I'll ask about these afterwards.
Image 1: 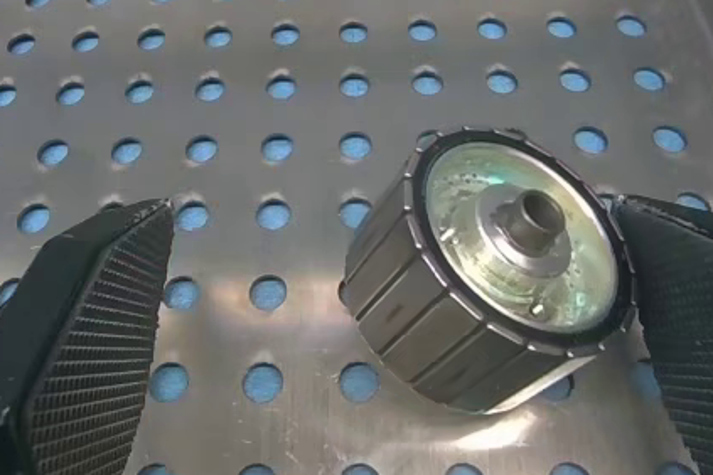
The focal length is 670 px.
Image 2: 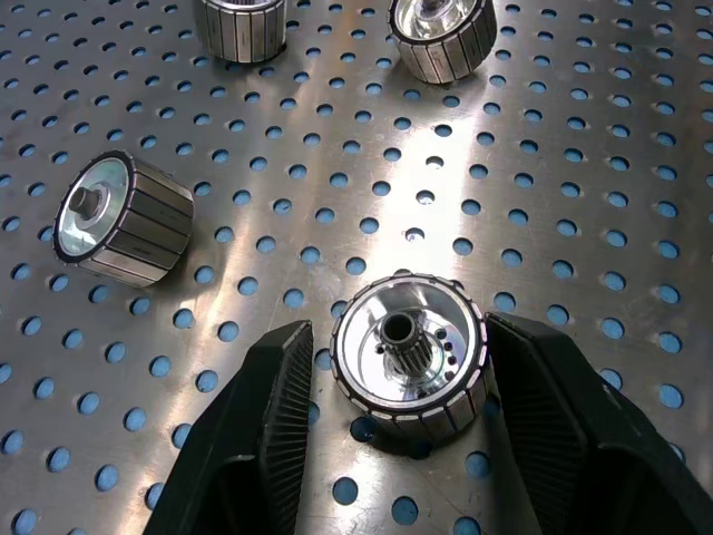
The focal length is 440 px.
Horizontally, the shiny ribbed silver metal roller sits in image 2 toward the left.
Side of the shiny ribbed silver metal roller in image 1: right.
